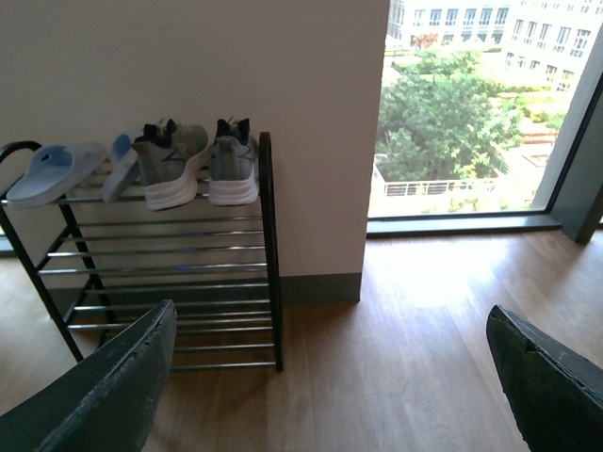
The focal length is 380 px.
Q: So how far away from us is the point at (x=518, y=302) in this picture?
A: Looks like 1133 mm.
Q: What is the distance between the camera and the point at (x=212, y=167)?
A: Somewhere near 624 mm.
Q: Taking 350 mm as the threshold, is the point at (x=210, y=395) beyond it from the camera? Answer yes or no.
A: Yes.
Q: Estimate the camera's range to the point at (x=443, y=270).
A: The point at (x=443, y=270) sits about 1245 mm away.
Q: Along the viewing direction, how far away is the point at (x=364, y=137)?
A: 752 mm from the camera.
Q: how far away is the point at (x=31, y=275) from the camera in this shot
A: 688 mm, roughly.
